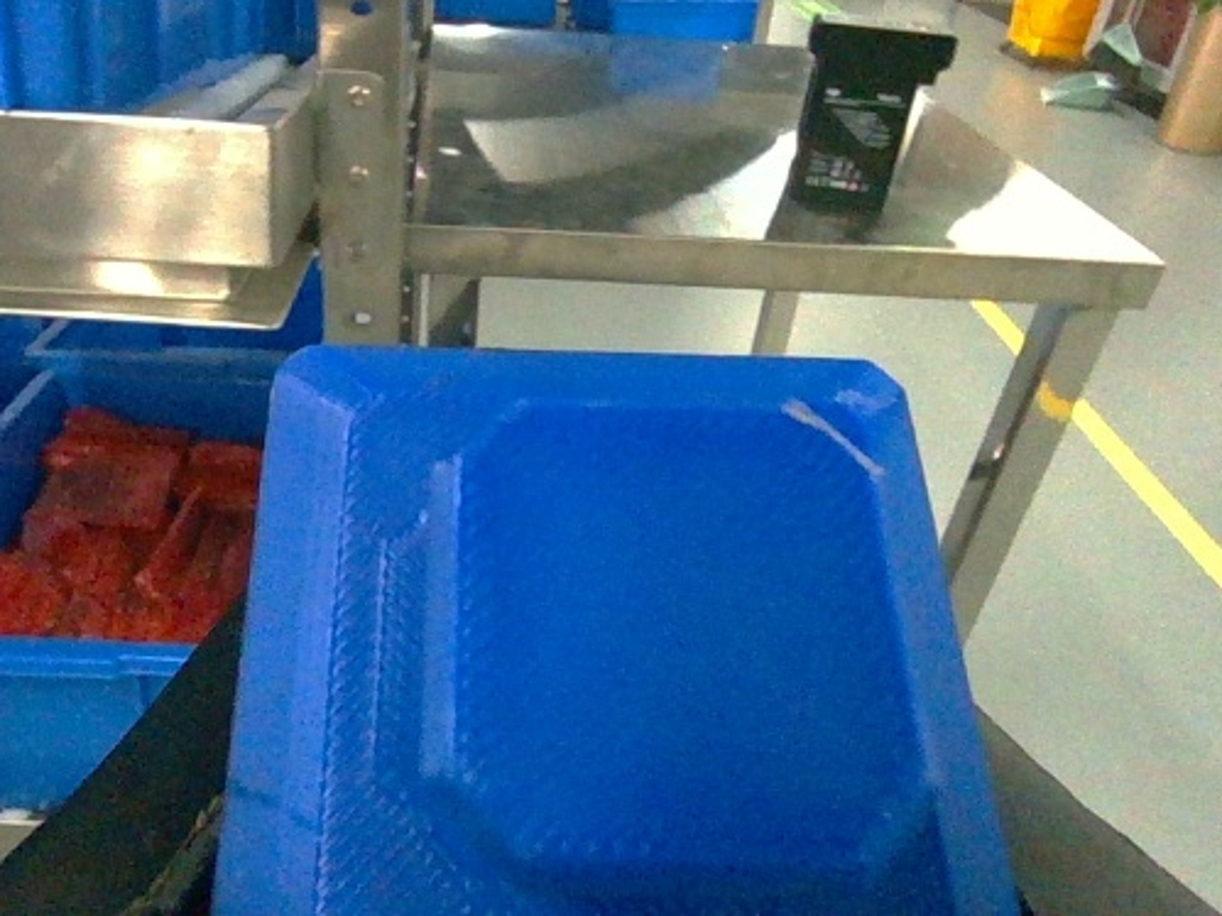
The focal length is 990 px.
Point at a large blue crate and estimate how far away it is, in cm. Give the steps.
Pixel: (601, 635)
Opposite edges: (246, 631), (956, 631)
Apparent size = 956 - 246 = 710 px
Actual size ~ 4.6 cm
Depth = focal length * actual size / apparent size = 990 * 4.6 / 710 = 6.4 cm
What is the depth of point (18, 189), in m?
0.456
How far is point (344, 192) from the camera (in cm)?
60.8
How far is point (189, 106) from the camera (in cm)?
49.3
